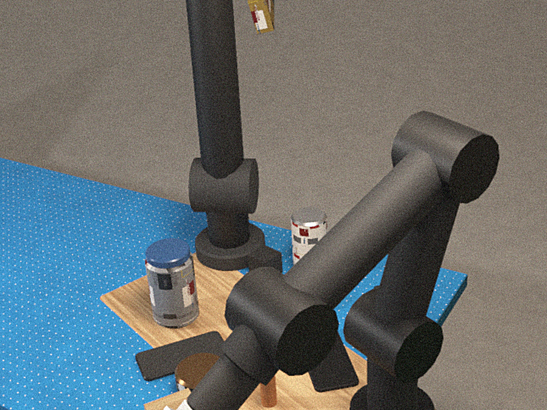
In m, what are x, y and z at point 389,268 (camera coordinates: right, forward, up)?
(0.156, 1.179, -0.085)

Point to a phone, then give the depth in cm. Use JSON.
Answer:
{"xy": [175, 353], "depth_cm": 146.1}

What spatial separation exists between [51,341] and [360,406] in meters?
0.56

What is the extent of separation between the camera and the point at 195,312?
1536mm

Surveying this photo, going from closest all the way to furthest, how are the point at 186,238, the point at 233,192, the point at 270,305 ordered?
the point at 270,305
the point at 233,192
the point at 186,238

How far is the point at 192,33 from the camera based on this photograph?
149.5cm

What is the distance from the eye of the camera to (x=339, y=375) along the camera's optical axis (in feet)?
4.57

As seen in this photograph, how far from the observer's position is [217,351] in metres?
1.46

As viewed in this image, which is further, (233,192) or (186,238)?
(186,238)

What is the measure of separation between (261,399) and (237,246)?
0.40m

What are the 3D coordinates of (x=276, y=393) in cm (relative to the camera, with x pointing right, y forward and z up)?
(0.5, 137.7, -29.6)

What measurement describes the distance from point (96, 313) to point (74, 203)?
430 mm

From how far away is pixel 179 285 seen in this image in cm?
148.4

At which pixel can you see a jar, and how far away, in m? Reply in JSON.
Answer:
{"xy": [171, 283], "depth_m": 1.477}

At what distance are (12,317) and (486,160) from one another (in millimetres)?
921

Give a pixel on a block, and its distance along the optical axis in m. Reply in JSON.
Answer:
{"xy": [265, 258], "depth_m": 1.627}

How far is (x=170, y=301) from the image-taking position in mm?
1495

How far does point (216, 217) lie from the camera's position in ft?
5.42

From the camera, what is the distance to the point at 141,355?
1.46m
